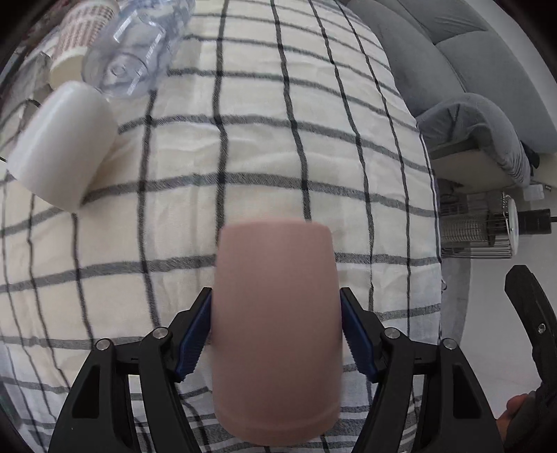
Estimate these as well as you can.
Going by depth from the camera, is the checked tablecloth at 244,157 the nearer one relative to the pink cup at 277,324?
No
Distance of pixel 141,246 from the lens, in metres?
Approximately 0.119 m
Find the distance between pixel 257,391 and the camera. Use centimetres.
Approximately 7.4 cm
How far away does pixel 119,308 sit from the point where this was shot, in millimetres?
Approximately 112 mm
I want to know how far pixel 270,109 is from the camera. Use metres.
Approximately 0.149 m
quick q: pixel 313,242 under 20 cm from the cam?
Yes
